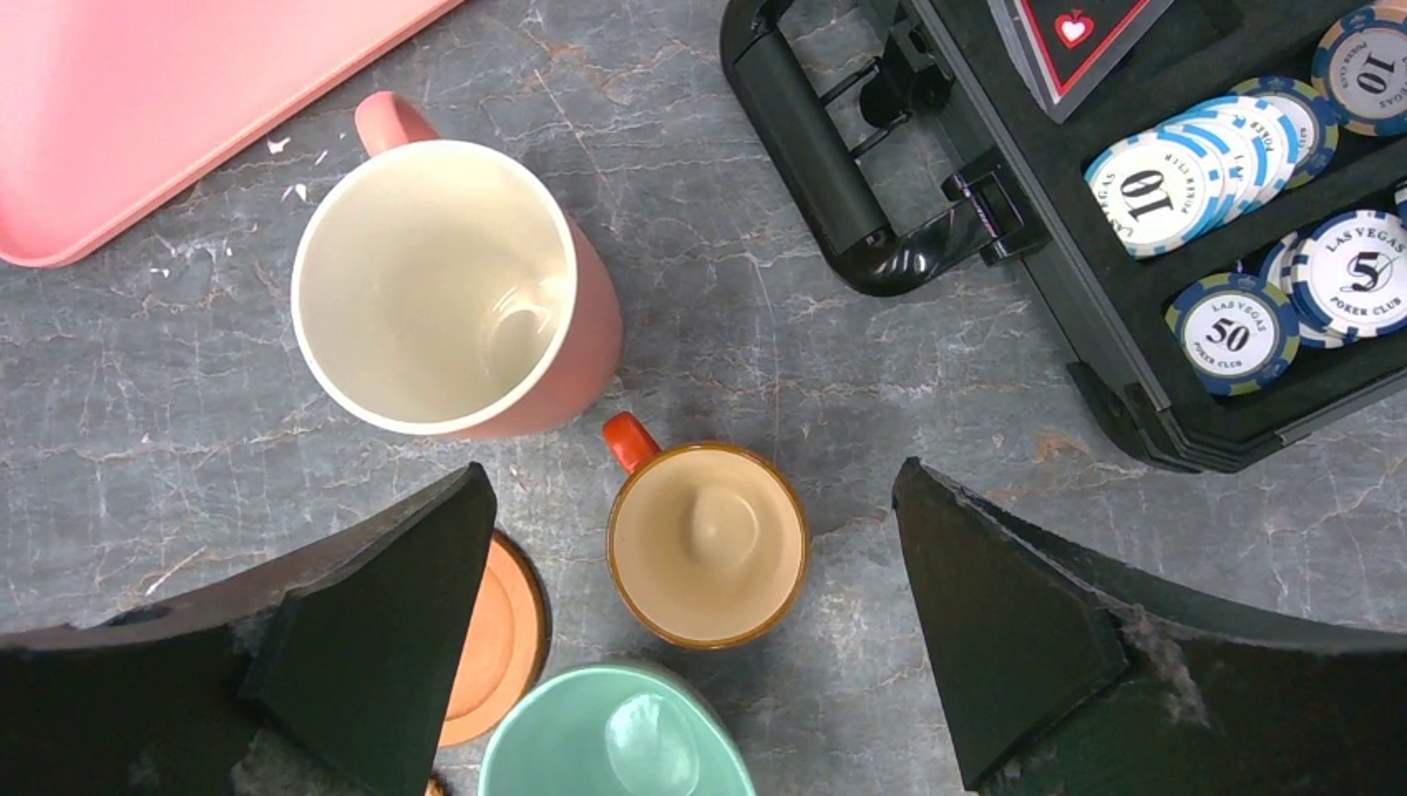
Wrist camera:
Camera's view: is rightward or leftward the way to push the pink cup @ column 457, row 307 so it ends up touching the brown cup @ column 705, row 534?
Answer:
Rightward.
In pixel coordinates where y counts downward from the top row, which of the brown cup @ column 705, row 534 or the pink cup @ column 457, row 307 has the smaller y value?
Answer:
The pink cup.
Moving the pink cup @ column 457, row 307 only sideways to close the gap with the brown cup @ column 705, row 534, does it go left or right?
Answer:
Right.
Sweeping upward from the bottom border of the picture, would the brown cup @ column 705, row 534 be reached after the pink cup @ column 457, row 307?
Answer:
No.
